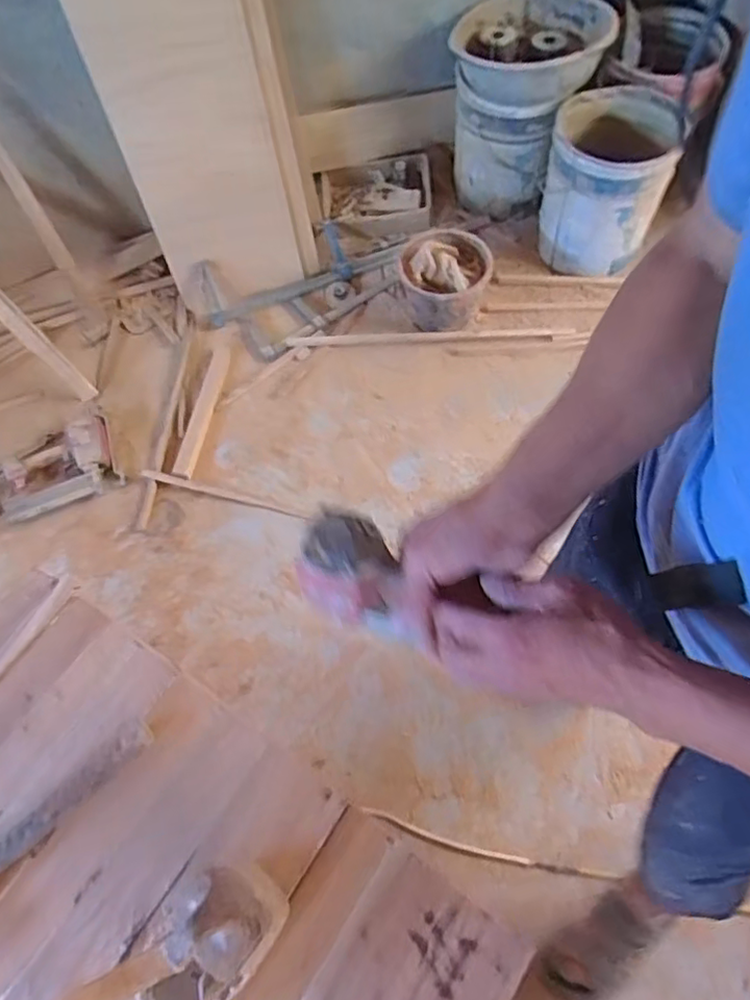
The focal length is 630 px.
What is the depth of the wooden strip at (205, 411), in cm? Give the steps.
Endpoints: (228, 342), (180, 478)
Physical size ≈ 35.8 cm
Size in pixels = √((228 − 180)² + (478 − 342)²) = 144 px
Depth = focal length × physical size ÷ size in pixels = 630 × 35.8 ÷ 144 = 156.6 cm
